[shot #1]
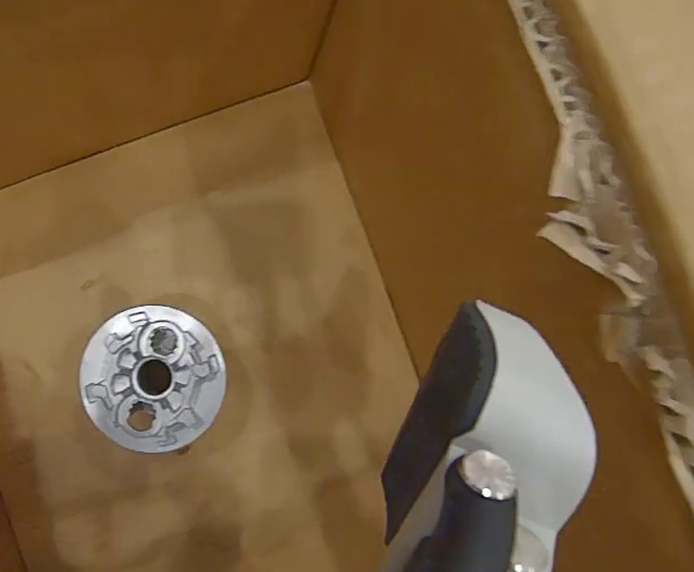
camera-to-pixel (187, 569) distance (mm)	238
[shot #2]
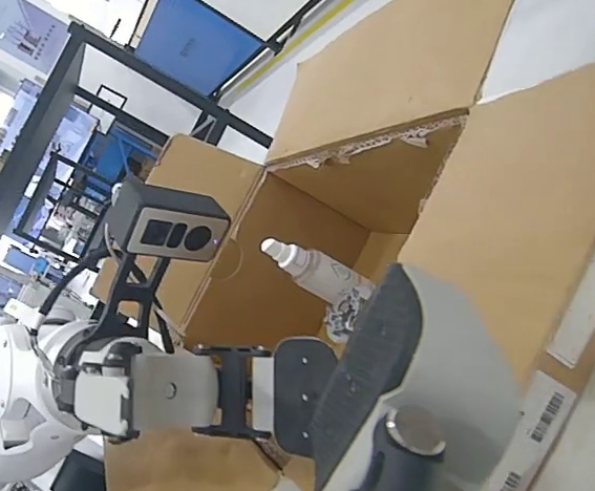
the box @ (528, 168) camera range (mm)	280
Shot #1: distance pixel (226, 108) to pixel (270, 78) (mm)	26
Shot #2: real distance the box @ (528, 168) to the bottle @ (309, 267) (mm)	258
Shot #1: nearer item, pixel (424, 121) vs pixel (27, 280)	pixel (424, 121)
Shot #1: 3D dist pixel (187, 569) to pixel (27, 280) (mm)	160
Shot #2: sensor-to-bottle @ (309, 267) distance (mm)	511
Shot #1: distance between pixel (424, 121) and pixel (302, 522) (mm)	187
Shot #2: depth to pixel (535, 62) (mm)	1539
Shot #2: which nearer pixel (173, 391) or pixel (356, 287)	pixel (173, 391)
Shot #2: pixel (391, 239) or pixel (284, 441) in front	pixel (284, 441)
